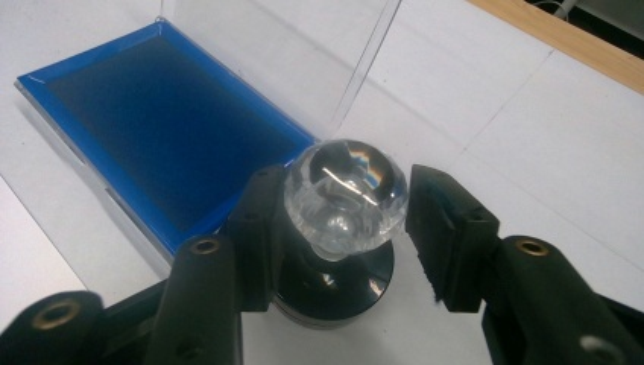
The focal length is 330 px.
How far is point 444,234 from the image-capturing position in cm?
8.0

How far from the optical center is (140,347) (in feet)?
0.20

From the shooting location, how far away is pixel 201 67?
0.605ft

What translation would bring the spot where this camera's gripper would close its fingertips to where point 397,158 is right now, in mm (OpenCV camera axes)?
(34, -22, 72)

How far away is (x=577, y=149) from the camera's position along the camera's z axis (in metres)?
0.20

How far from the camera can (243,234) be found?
3.01 inches

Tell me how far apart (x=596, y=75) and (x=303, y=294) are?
0.935 feet

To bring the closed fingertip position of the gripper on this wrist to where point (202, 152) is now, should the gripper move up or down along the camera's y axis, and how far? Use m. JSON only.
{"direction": "up", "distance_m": 0.023}

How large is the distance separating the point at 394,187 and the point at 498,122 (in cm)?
16.7

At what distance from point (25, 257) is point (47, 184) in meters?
0.04

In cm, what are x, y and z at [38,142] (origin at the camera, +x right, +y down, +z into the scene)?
(-14.2, -2.1, 16.4)

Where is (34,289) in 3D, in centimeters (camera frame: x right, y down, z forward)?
(-11.3, 4.2, 12.9)

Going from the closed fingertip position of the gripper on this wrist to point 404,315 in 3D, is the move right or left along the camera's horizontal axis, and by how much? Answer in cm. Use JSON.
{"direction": "right", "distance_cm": 2.7}

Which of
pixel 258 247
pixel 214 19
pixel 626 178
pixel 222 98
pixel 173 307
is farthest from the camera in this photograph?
pixel 214 19

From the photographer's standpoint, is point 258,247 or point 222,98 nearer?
point 258,247

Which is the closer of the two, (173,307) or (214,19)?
(173,307)

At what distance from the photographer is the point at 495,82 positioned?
231 millimetres

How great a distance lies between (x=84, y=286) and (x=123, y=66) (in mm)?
117

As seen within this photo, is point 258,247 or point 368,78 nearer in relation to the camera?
point 258,247

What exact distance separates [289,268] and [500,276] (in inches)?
2.33

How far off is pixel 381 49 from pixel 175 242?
0.19 meters

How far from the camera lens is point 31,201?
14.8cm

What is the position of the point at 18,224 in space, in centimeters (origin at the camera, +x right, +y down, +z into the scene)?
(-13.1, 1.8, 14.2)

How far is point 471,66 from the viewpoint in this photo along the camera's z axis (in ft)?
0.78

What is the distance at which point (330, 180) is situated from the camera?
0.250 ft

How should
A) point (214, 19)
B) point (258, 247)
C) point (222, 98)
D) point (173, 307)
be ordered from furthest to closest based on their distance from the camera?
point (214, 19), point (222, 98), point (258, 247), point (173, 307)

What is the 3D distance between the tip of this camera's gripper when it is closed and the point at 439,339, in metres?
0.07
